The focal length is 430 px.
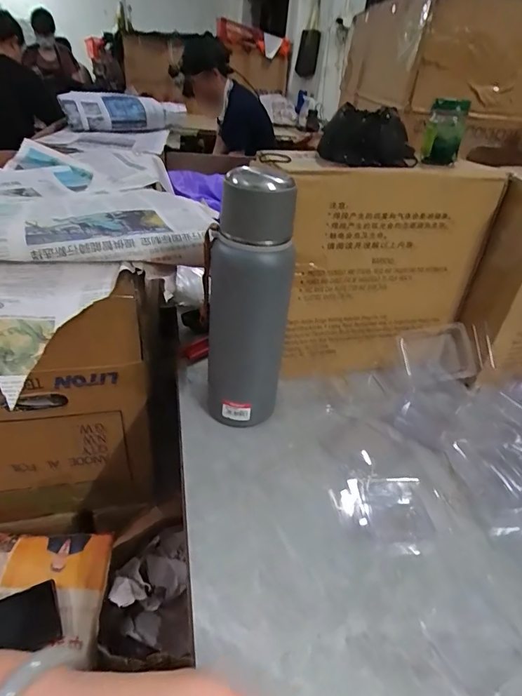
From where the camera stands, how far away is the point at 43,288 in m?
0.47

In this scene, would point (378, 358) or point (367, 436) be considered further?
point (378, 358)

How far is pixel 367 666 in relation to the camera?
31.0cm

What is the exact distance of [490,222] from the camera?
1.771ft

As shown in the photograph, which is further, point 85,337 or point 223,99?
point 223,99

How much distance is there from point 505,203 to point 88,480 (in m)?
0.74

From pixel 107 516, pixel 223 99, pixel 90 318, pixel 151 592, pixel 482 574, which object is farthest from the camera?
pixel 223 99

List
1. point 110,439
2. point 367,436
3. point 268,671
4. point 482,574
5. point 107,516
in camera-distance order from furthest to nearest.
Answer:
point 107,516
point 110,439
point 367,436
point 482,574
point 268,671

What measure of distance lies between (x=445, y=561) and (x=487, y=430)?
7.37 inches

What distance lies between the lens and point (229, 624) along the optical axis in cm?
32.7

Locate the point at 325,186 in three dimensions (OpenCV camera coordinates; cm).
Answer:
(6.9, -17.3, 45.5)

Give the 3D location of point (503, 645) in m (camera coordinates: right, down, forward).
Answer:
(0.186, 0.228, 0.328)

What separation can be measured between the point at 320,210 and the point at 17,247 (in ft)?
1.08

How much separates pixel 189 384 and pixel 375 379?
0.855ft

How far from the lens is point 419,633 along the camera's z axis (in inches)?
12.86

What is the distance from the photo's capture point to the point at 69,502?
2.443ft

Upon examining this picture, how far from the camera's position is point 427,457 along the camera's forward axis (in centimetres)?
48.4

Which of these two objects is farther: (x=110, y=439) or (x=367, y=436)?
(x=110, y=439)

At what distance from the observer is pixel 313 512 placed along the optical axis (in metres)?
0.42

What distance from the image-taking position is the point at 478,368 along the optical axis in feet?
1.87

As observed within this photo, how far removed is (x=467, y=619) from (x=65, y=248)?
51.9 centimetres

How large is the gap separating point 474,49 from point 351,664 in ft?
2.50

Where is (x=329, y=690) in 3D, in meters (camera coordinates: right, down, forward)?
(0.047, 0.238, 0.296)
